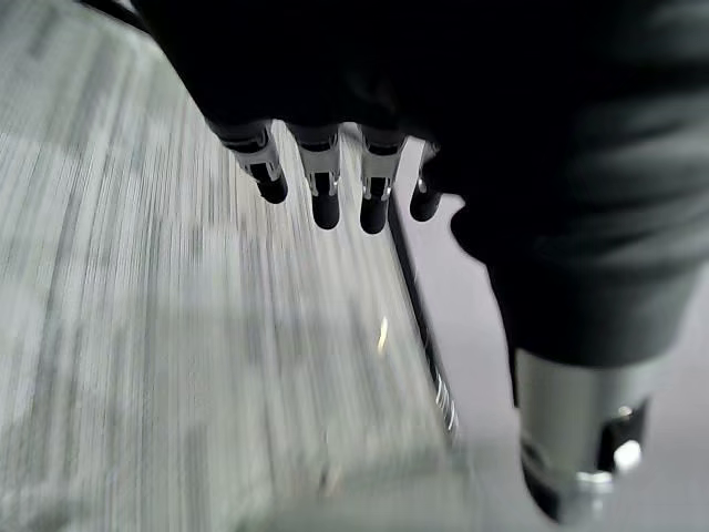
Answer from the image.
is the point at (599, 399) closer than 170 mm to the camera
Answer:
yes
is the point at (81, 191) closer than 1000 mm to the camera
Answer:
yes
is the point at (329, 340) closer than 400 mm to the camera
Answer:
no
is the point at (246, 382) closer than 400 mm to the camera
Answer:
no
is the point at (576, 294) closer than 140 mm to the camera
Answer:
yes
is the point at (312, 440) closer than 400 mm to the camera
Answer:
no
